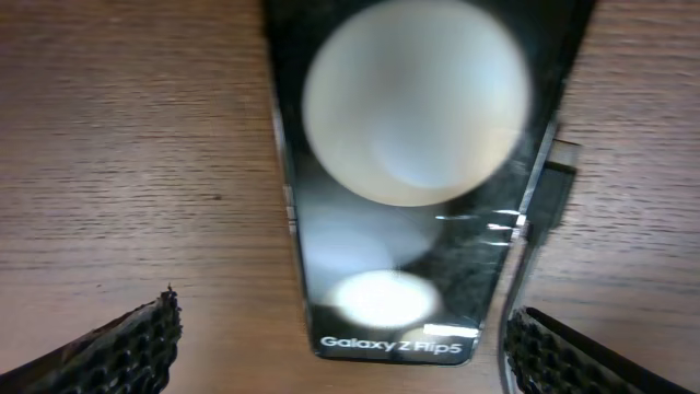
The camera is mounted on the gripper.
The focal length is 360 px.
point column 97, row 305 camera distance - 0.17 m
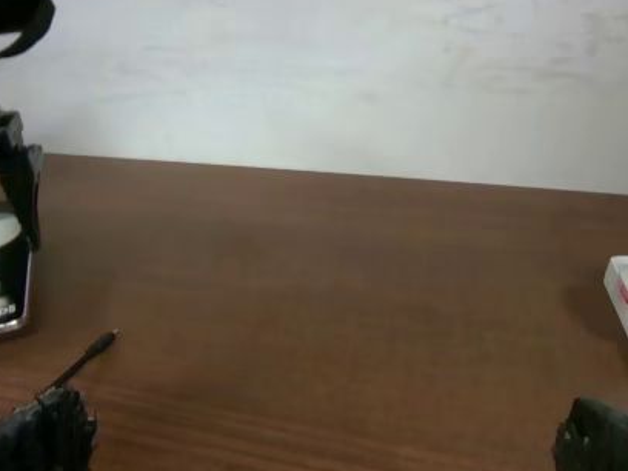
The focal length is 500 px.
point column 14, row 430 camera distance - 0.08 m
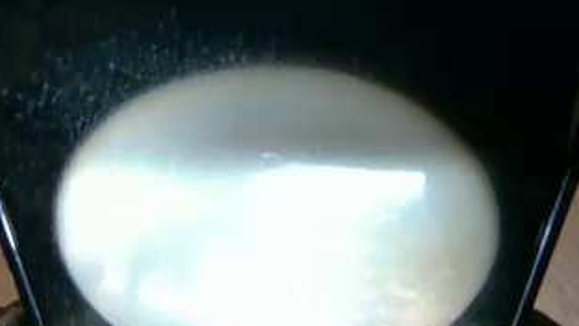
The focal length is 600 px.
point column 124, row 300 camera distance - 0.08 m
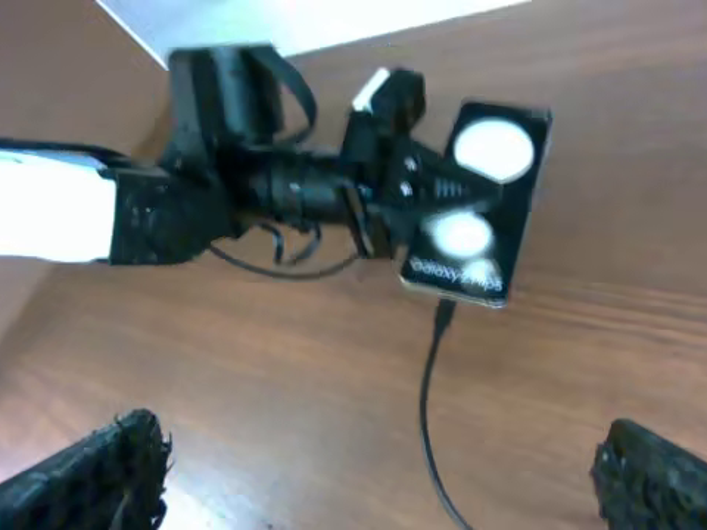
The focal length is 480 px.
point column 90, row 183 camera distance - 0.28 m
